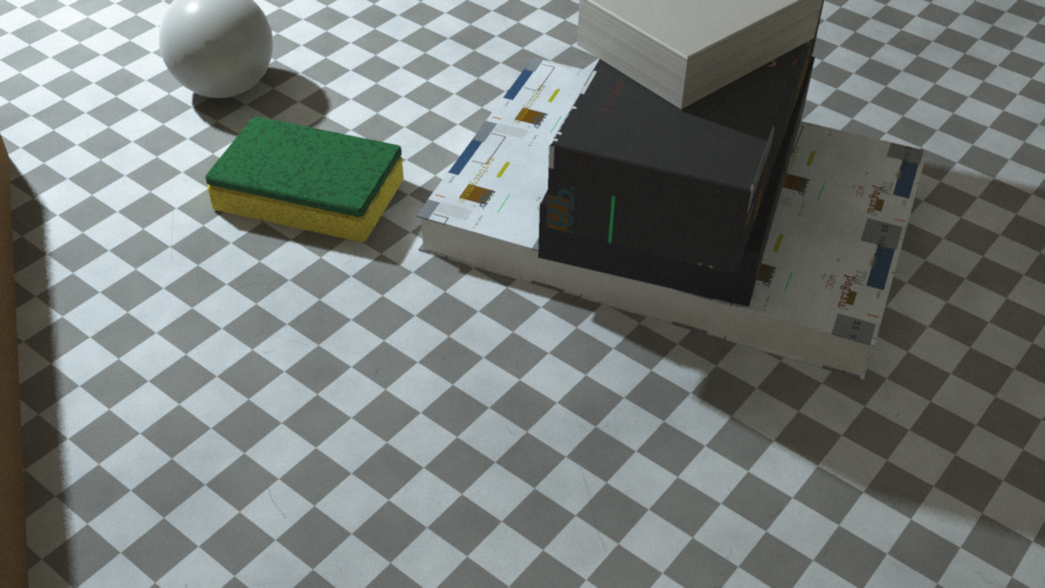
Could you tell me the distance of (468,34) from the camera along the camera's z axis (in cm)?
78.0

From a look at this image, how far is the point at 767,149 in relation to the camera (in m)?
0.516

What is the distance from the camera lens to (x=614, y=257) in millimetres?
570

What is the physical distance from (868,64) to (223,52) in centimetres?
40.3

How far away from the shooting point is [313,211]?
623 mm

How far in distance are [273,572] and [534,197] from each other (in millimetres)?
240

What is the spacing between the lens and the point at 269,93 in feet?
2.392

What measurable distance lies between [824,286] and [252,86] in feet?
1.229

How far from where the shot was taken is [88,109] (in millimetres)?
715

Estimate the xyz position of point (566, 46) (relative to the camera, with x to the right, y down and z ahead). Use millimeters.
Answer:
(29, -161, 770)

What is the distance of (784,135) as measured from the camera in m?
0.603

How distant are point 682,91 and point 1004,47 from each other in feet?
1.169

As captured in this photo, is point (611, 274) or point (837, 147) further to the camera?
point (837, 147)

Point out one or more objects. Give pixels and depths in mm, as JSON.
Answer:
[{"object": "box", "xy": [672, 162], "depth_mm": 507}, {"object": "sponge", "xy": [306, 178], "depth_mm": 631}]

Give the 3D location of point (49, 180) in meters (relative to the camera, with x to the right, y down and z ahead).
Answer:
(-0.267, -0.064, 0.666)

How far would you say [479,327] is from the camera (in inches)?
23.11

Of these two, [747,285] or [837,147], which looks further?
[837,147]

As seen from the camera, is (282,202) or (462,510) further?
(282,202)
